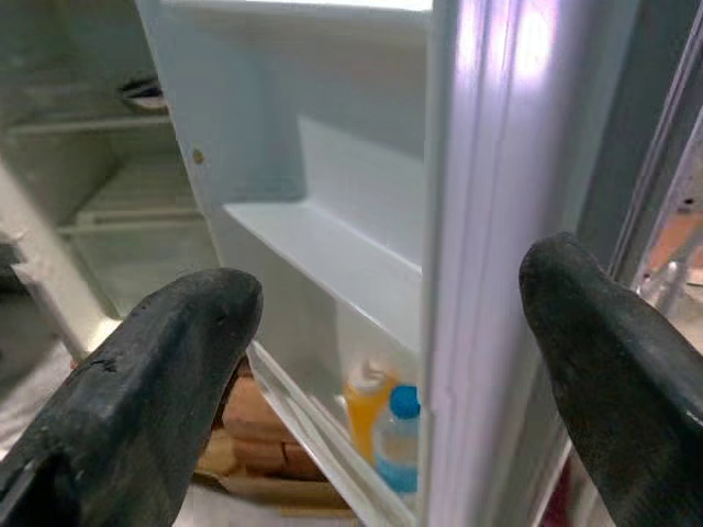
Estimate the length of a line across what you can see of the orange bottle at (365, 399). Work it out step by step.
Physical size ≈ 10.0 cm
Edge pixels: (353, 442), (376, 364)
Size in the image = √((376 − 353)² + (442 − 364)²) = 81 px
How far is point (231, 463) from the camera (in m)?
0.896
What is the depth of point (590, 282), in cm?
8.0
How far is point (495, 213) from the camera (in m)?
0.238
